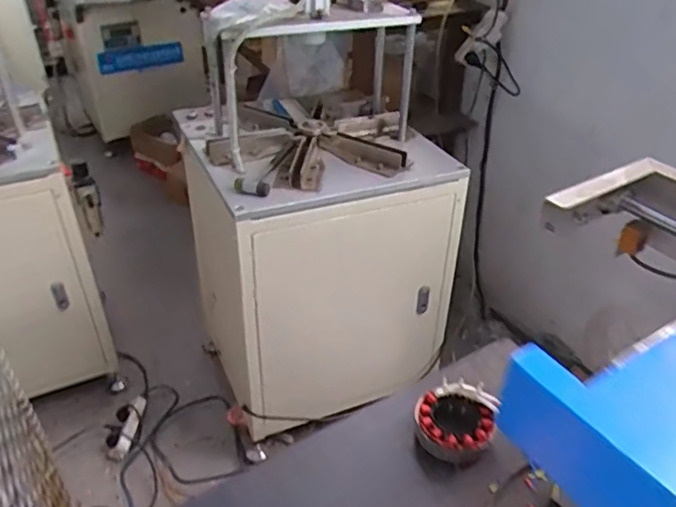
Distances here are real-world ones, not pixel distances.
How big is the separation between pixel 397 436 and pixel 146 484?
1048mm

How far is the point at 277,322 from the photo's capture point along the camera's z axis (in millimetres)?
1383

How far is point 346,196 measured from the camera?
1239 mm

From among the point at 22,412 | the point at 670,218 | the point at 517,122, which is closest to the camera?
the point at 670,218

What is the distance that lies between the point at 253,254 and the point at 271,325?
222 millimetres

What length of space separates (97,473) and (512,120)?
1507 millimetres

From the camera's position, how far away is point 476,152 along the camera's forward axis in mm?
1889

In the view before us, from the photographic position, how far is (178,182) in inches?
108.22

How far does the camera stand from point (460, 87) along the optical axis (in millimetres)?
1816

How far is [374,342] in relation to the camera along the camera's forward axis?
149.9 cm

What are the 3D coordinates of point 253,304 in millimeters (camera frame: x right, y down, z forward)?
(-186, 112, 1324)

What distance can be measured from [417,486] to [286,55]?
1.43 meters

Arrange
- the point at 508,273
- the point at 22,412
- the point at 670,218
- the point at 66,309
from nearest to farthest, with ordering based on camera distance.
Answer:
the point at 670,218 → the point at 22,412 → the point at 66,309 → the point at 508,273

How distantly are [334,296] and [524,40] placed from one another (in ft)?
2.99

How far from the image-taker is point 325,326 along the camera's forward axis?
1441 millimetres

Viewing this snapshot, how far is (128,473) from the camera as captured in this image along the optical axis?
150.7cm

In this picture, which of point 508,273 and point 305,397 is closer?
point 305,397

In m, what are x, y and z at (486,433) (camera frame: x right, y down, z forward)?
(0.162, 0.195, 0.652)

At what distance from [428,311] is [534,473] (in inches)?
34.11

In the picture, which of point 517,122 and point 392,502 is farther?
point 517,122

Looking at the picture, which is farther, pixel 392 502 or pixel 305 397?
pixel 305 397

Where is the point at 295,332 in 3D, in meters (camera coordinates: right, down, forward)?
(-0.099, 0.184, 1.415)

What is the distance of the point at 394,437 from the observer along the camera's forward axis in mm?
672
